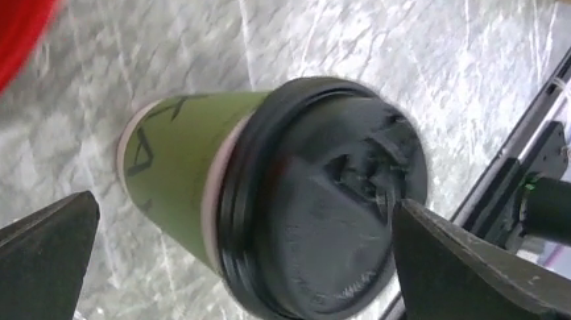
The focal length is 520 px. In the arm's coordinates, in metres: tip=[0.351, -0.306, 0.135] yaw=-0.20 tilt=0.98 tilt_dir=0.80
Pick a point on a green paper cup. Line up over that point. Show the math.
Green paper cup: pixel (280, 183)
Going straight down, the gripper lands at: (223, 202)
Offset right in the picture ≈ 0.013 m
Offset up in the picture ≈ 0.006 m
Picture right, in the arm's axes = (cos(yaw), sin(yaw)) = (cos(-0.20), sin(-0.20)) = (0.980, -0.199)
Picture up, in the arm's axes = (-sin(yaw), cos(yaw)) = (0.199, 0.980)
Move = offset right * picture right + offset up * picture up = 0.013 * (0.980, -0.199) + 0.006 * (0.199, 0.980) = (0.014, 0.003) m
New position = tip + move = (0.351, -0.306) + (0.014, 0.003) = (0.365, -0.303) m
Length of the move = sqrt(0.014^2 + 0.003^2) = 0.014 m
Lined up before the move (within 0.02 m)? 0.014 < 0.02, so yes
